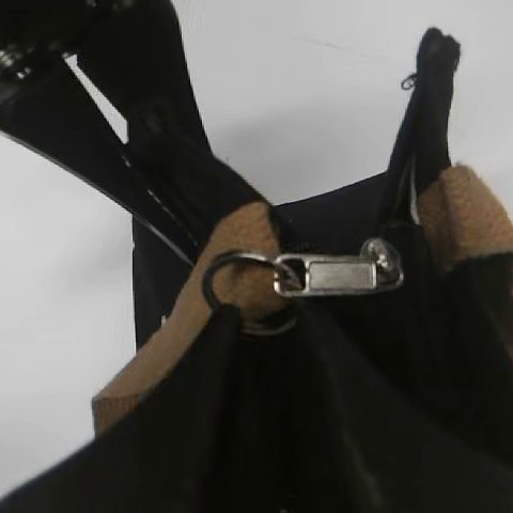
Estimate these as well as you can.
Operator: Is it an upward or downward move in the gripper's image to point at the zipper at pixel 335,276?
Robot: up
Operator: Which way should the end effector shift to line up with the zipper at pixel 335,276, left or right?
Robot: right
